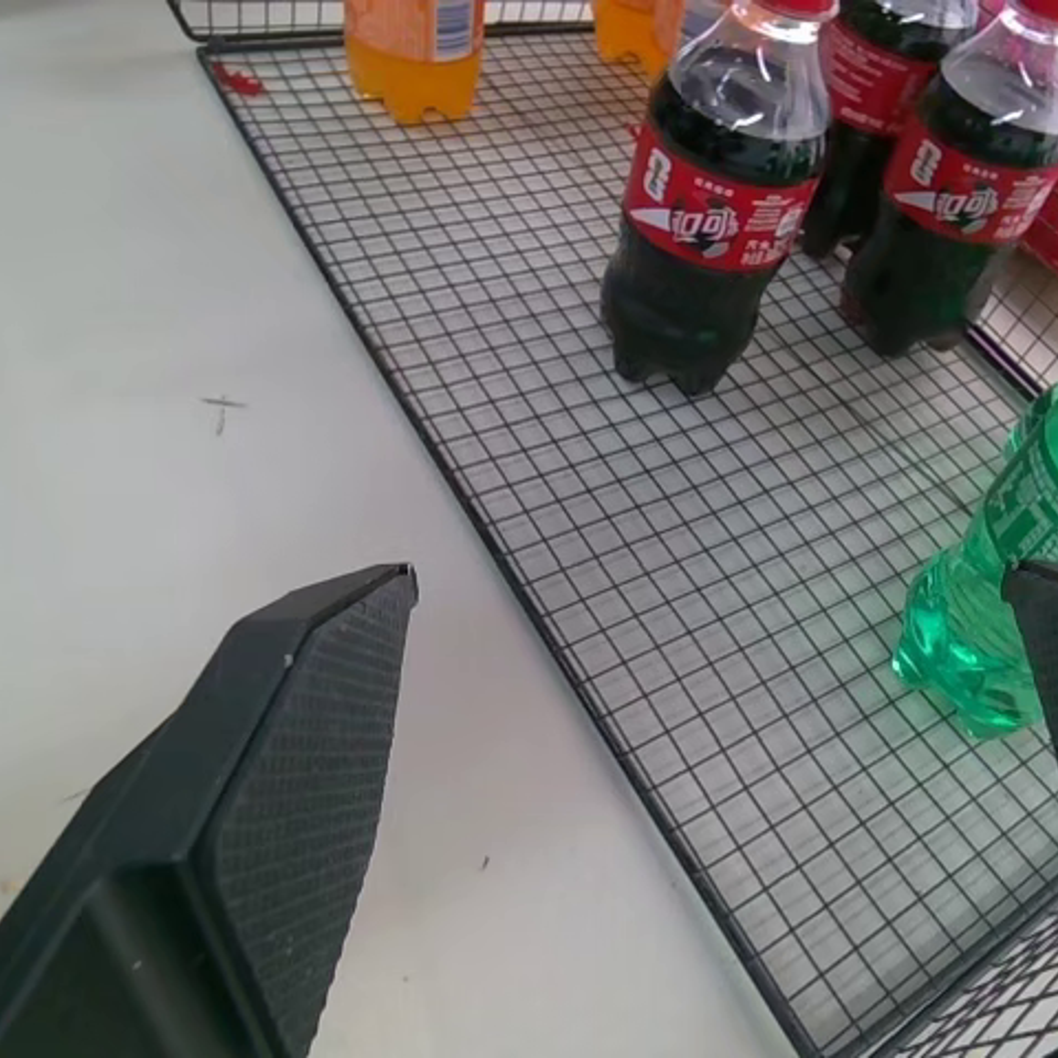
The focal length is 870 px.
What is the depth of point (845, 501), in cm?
33.6
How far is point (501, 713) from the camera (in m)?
0.254
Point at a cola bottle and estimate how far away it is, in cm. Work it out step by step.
Pixel: (726, 164)
Endpoints: (631, 166), (804, 207)
Size in pixels = sqrt((804 - 631)^2 + (207 - 166)^2) = 178 px
True size: about 5.8 cm
Depth = focal length * true size / size in pixels = 870 * 5.8 / 178 = 28.3 cm
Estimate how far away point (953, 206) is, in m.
0.323
